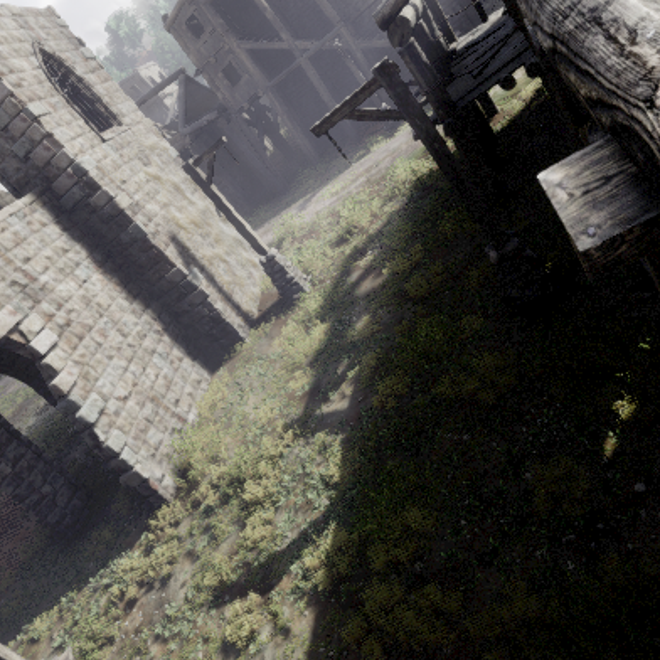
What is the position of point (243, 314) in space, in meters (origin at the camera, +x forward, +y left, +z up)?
(16.59, 2.76, 0.54)

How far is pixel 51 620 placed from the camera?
11037 mm

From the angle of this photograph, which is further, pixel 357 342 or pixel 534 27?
pixel 357 342

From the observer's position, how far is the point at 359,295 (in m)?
14.6

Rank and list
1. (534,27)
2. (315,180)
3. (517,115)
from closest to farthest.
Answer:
(534,27) → (517,115) → (315,180)

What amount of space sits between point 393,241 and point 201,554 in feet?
31.1

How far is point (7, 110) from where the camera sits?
12.5 m

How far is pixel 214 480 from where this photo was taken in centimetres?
1167

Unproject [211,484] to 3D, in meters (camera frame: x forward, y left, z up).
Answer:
(11.68, 2.61, -3.29)

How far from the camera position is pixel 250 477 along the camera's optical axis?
11.2 metres

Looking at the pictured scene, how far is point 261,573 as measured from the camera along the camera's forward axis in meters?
8.99

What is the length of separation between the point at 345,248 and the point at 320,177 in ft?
36.0

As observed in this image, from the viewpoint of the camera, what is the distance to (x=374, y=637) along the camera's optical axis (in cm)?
675

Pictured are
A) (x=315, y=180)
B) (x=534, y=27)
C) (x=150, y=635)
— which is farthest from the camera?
(x=315, y=180)

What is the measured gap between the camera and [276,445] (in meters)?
11.6

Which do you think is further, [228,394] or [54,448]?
[54,448]

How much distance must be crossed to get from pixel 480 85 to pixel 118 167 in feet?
32.4

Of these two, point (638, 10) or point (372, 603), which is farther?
point (372, 603)

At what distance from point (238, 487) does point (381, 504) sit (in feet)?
13.8

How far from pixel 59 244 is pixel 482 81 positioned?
10720 millimetres

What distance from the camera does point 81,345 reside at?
11882 mm

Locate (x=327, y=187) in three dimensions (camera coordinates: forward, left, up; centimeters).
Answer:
(2399, 21, 647)

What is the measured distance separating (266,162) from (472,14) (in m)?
12.6
